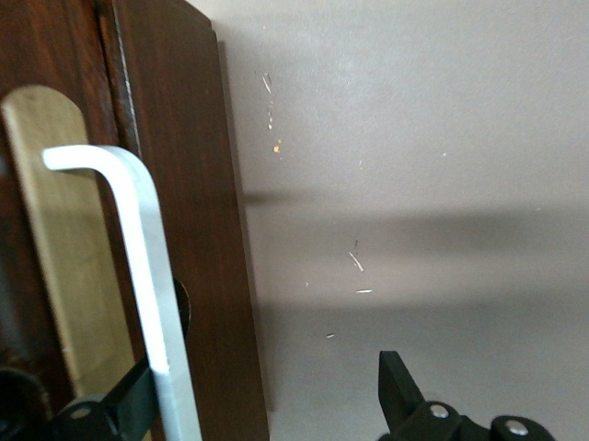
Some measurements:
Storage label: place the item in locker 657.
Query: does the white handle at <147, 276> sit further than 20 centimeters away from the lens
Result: No.
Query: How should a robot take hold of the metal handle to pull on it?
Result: Close the gripper firmly around the long straight part of the bar, then pull steadily.
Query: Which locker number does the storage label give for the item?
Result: The item should go in locker 657.
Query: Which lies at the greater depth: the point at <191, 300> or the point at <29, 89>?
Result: The point at <191, 300>.
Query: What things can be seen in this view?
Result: Wooden door, handle, wall, gripper fingers
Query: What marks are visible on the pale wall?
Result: Small scratches and chips
